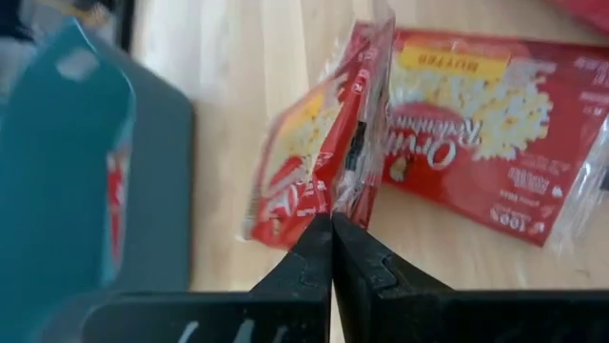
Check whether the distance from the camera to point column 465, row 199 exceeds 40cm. no
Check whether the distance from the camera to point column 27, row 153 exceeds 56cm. no
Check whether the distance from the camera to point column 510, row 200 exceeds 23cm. no
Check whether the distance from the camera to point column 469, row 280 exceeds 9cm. yes
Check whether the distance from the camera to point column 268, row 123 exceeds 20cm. yes
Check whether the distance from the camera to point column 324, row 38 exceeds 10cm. yes
